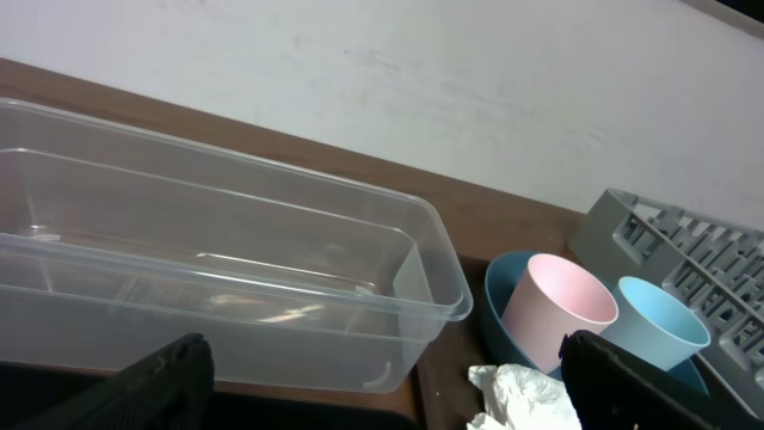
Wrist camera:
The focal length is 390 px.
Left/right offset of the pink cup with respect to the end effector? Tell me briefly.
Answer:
It comes to 12.3 cm right.
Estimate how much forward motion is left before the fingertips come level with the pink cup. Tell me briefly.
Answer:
15.1 cm.
